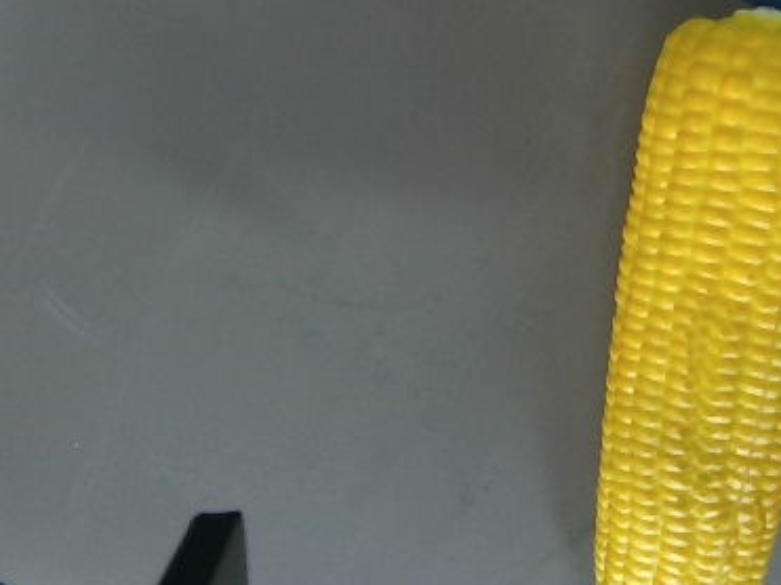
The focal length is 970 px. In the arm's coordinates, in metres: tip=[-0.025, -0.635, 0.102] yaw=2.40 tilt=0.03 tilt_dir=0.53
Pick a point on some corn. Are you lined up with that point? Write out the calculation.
Corn: pixel (758, 114)
Spot straight below the gripper: (493, 350)
Gap right in the image ≈ 0.056 m
Gap up in the image ≈ 0.065 m
Image right, in the arm's axes = (cos(yaw), sin(yaw)) = (cos(2.40), sin(2.40)) = (-0.737, 0.675)
Image up, in the arm's axes = (-sin(yaw), cos(yaw)) = (-0.675, -0.737)
Move = gap right · image right + gap up · image up = 0.056 · (-0.737, 0.675) + 0.065 · (-0.675, -0.737) = (-0.085, -0.010) m
Target = tip + move = (-0.025, -0.635) + (-0.085, -0.010) = (-0.110, -0.645) m
Distance to move = √((-0.085)² + (-0.010)²) = 0.086 m
Lined up (within 0.02 m)? 0.086 ≥ 0.02, so no
